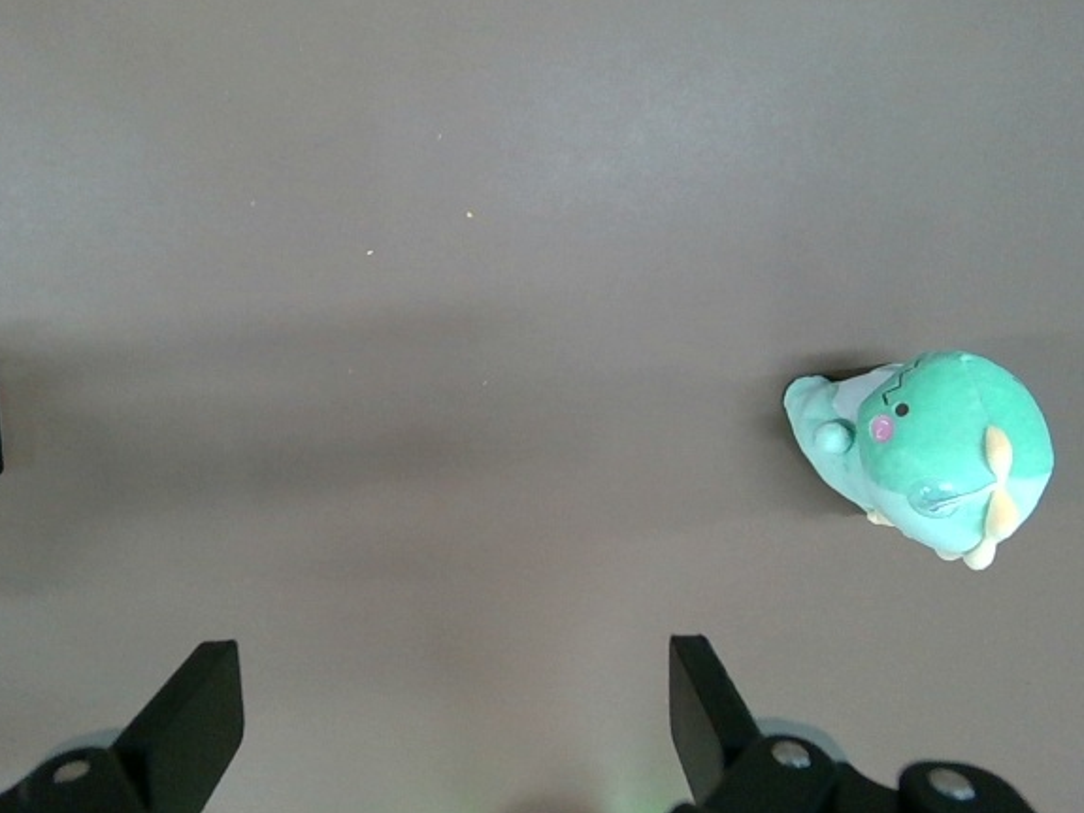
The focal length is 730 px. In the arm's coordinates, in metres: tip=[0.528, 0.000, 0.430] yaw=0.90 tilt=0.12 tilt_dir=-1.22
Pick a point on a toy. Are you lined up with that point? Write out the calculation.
Toy: pixel (937, 444)
Going straight down, the gripper lands at: (518, 344)
Gap right in the image ≈ 0.247 m
Gap up in the image ≈ -0.033 m
Image right, in the arm's axes = (cos(yaw), sin(yaw)) = (cos(0.90), sin(0.90)) = (0.622, 0.783)
Image up, in the arm's axes = (-sin(yaw), cos(yaw)) = (-0.783, 0.622)
Move = gap right * image right + gap up * image up = 0.247 * (0.622, 0.783) + (-0.033) * (-0.783, 0.622) = (0.179, 0.173) m
New position = tip + move = (0.528, 0.000) + (0.179, 0.173) = (0.707, 0.173) m
Distance to move = sqrt(0.179^2 + 0.173^2) = 0.249 m
Lined up (within 0.02 m)? 0.249 >= 0.02, so no
